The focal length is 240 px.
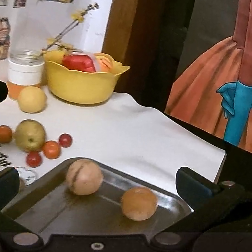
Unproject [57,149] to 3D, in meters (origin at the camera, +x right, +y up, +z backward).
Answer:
(-0.107, -0.037, -0.372)

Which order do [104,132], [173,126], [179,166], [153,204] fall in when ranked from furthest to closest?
[173,126] > [104,132] > [179,166] > [153,204]

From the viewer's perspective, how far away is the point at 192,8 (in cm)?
73.3

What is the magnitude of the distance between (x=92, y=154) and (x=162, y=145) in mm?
160

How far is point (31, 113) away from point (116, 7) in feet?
1.267

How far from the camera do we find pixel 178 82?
0.848 metres

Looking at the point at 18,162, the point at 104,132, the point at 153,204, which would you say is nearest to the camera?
the point at 153,204

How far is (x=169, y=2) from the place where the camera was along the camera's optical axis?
2.492ft

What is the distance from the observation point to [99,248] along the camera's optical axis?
0.179 ft

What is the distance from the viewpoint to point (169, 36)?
0.803 meters

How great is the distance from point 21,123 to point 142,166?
21.5 cm

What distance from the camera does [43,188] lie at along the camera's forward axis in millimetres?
305

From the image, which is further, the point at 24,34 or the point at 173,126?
the point at 173,126

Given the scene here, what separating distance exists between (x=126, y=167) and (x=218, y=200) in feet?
1.093

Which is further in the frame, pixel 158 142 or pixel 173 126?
pixel 173 126

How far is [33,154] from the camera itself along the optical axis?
343mm

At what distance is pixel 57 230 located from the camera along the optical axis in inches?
10.14

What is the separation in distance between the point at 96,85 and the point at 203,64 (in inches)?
17.00

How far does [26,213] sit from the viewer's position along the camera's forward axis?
0.265m

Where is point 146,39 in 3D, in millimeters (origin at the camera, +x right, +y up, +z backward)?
(72, 274, -744)

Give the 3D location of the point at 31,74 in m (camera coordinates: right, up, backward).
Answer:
(-0.201, 0.110, -0.487)

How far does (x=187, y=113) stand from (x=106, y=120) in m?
0.424

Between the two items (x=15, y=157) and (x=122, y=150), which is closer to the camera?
(x=15, y=157)
